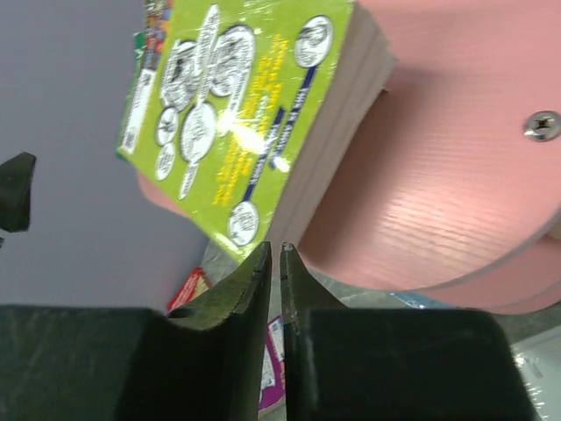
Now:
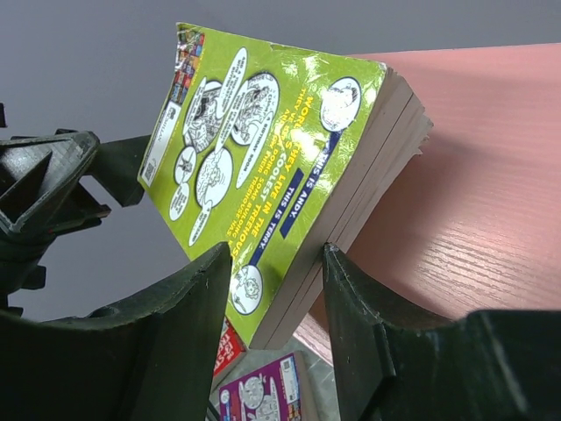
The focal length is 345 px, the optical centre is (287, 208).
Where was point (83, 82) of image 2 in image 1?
[46, 82]
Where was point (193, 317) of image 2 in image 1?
on the gripper
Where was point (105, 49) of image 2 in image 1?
[64, 49]
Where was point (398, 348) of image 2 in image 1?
on the gripper
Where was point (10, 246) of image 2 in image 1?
out of view
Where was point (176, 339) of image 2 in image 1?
on the gripper
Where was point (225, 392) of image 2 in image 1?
hidden
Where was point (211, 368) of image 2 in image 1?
on the gripper
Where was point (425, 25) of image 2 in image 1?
out of view
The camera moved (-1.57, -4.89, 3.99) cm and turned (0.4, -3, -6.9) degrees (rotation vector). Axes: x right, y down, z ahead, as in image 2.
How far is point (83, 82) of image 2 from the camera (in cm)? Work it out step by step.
Match in image 1: (46, 82)
Lens distortion: small
Without the rotation = (46, 82) rotated by (-0.4, 3, 6.9) degrees = (88, 63)
Disparity in y = 63 - 82 = -19 px
Pixels from centre = 63 - 208 = -145 px
Depth = (focal length * move down - pixels from centre * move ahead) / disparity = (345 * (-4.89) - (-145) * 3.99) / (-19) = (-1687.05 - (-578.55)) / (-19) = -1108.5 / (-19) = 58.3 cm
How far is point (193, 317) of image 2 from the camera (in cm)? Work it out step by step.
Match in image 1: it moves with the camera, so can't triangulate
Depth ≈ 9.2 cm
